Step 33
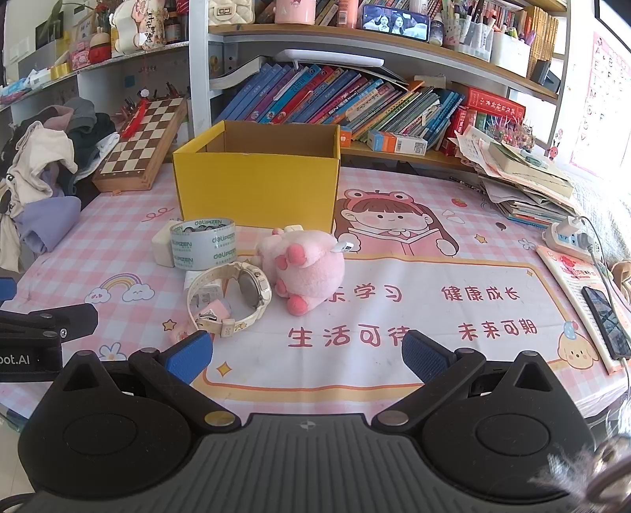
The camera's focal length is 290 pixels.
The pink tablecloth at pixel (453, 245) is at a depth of 44.2 cm.
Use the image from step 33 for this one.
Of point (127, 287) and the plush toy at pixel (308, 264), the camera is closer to the plush toy at pixel (308, 264).
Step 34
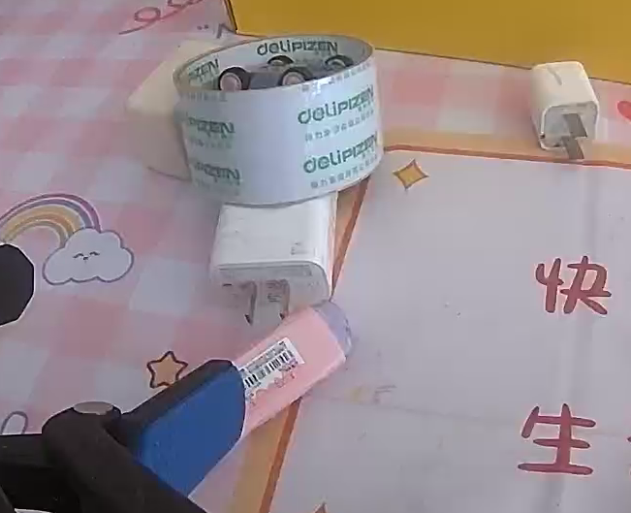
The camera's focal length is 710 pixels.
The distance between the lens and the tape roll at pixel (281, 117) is 25.5 cm.
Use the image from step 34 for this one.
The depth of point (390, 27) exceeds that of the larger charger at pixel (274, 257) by 9.5 cm.
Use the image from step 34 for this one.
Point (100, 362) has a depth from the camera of 27.6 cm.
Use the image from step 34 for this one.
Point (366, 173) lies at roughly 28.4 cm from the camera.
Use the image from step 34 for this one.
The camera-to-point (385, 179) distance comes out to 31.1 cm.
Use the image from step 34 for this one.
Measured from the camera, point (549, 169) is 29.8 cm away.
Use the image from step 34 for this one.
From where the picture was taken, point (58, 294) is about 30.2 cm away.
